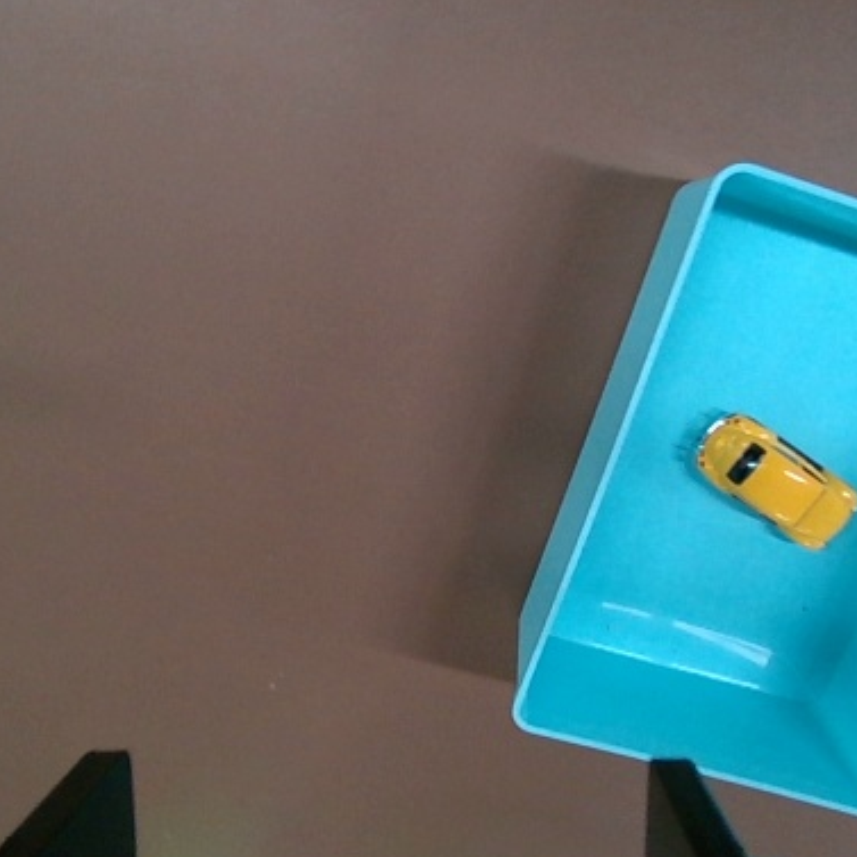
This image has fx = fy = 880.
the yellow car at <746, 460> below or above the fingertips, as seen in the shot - above
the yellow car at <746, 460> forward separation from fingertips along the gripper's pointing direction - 35.5cm
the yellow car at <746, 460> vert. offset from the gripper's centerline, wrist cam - up: 1.7cm
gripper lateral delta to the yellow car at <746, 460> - right: 18.5cm
